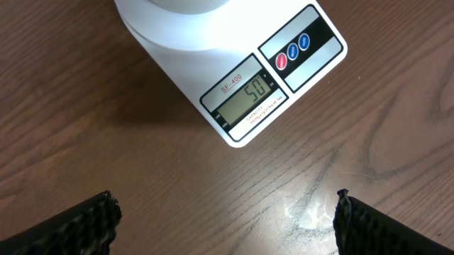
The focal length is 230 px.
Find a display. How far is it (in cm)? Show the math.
Position in the image: (250, 95)
Opposite edges: (223, 118), (265, 82)
Apparent span = sqrt((265 - 223)^2 + (118 - 82)^2) = 55 px
Real span ≈ 5.2 cm
Depth = focal length * real span / apparent span = 230 * 5.2 / 55 = 21.7 cm
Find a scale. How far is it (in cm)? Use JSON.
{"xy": [245, 52], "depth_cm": 21.4}
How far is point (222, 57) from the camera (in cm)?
21.2
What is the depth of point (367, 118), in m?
0.24
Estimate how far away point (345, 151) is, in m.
0.24
